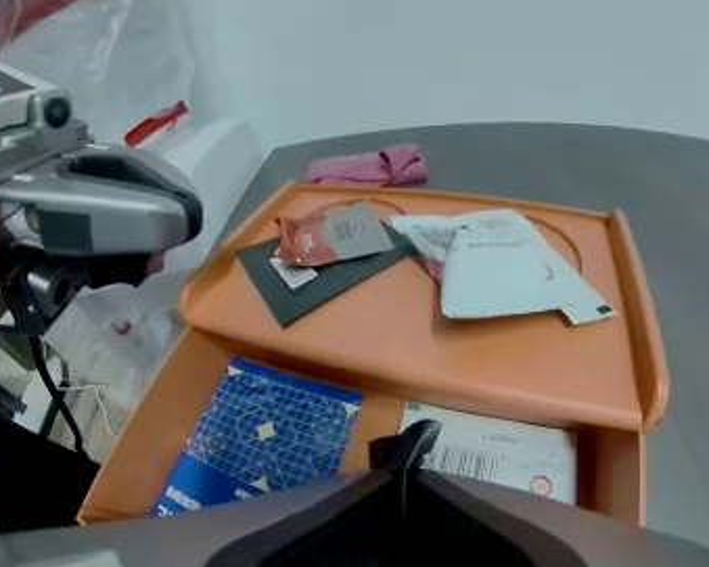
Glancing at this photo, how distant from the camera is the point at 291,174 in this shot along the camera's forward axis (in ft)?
1.636

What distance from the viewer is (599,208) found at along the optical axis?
297mm

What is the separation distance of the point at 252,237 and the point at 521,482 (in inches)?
8.57

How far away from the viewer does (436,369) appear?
12.2 centimetres

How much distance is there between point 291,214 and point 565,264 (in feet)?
0.602

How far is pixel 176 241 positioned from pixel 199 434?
0.369 feet

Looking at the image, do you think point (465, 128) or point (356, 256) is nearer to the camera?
point (356, 256)

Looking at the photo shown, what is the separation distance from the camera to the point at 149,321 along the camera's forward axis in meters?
0.448

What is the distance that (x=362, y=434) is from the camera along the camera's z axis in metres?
0.164

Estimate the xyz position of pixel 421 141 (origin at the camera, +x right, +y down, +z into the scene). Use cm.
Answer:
(10.6, -24.2, 51.1)

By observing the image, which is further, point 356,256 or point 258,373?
point 258,373

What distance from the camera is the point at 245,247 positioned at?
0.681 ft

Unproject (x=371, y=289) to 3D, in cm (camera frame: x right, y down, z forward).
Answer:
(0.8, 0.3, 16.1)

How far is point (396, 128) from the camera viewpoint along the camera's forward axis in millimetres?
578

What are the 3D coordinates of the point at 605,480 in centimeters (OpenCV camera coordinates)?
(11.3, 8.9, 9.9)

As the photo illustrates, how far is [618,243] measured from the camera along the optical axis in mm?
143

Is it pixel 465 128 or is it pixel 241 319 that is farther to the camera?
pixel 465 128

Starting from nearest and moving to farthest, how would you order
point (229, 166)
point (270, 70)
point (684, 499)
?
point (684, 499) < point (229, 166) < point (270, 70)

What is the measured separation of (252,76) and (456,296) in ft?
1.957

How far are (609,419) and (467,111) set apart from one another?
60.1 centimetres

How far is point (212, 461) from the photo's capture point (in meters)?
0.161

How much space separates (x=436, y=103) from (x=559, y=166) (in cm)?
26.7

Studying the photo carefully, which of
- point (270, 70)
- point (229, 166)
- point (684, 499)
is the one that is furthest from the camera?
point (270, 70)
